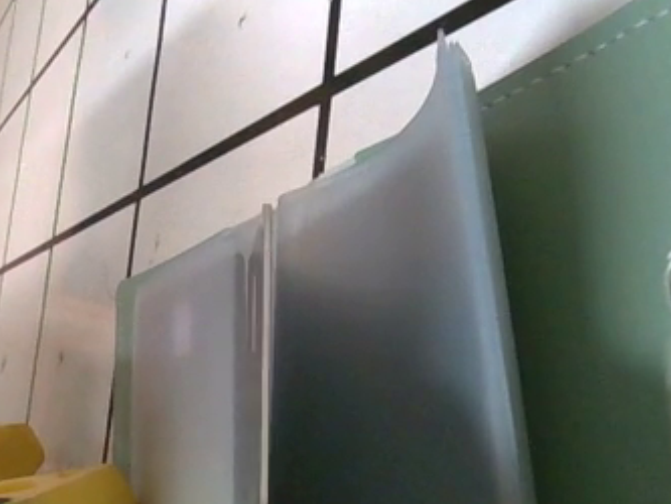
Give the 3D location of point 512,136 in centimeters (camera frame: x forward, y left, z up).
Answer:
(10.7, -2.2, 1.5)

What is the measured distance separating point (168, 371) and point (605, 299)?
0.102 meters

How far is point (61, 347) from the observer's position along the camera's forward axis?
0.277 metres

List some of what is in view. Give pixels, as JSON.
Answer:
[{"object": "credit card", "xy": [262, 404]}]

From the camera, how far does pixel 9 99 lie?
476 mm

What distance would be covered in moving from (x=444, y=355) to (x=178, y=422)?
3.03 inches

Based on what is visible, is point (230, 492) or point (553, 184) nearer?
point (553, 184)

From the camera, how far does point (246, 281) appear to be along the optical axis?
0.140 m

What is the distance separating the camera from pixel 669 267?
3.26 inches

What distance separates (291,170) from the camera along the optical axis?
16.1 cm

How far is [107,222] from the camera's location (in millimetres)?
257

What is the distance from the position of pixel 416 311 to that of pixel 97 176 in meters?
0.200

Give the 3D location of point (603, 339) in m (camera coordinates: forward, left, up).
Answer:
(0.087, -0.028, -0.009)

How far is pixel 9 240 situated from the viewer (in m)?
0.398

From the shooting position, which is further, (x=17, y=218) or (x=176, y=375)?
(x=17, y=218)

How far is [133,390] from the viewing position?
18.1 centimetres

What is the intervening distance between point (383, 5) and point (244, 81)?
0.052 m

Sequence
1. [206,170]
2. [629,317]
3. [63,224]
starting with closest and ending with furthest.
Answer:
[629,317], [206,170], [63,224]
